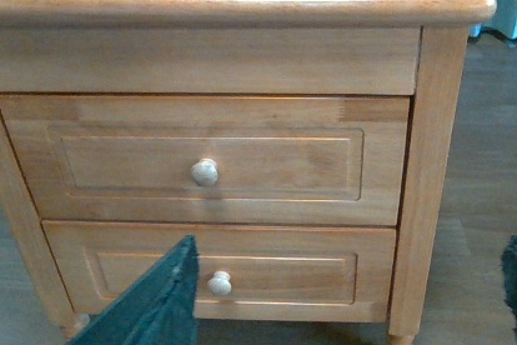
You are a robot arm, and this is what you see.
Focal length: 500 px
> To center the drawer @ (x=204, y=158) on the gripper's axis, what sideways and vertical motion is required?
10.1 centimeters to the left; 18.3 centimeters down
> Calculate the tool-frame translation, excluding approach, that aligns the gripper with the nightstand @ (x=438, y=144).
11.4 centimeters to the right; 16.1 centimeters down
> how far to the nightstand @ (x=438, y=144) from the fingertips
approx 36.7 centimeters
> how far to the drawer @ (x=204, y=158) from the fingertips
approx 38.2 centimeters
